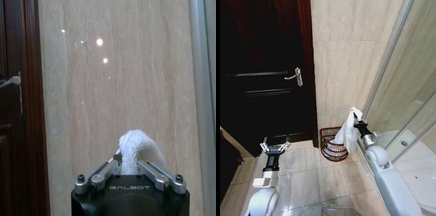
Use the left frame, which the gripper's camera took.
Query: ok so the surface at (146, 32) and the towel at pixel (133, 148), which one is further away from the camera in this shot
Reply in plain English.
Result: The farther one is the surface at (146, 32).
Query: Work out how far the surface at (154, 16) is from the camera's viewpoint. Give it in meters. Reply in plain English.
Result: I'd estimate 0.468 metres.
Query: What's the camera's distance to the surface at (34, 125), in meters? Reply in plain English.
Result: I'd say 0.471 metres.
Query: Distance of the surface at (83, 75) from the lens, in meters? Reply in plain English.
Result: Maybe 0.479 metres.
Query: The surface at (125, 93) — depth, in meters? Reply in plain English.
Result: Roughly 0.466 metres.
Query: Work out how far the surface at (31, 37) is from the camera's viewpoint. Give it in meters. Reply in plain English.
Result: I'd say 0.481 metres.
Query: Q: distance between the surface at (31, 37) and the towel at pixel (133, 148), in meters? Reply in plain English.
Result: They're about 0.459 metres apart.
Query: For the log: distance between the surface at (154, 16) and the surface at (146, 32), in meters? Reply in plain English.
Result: 0.048 metres or so.
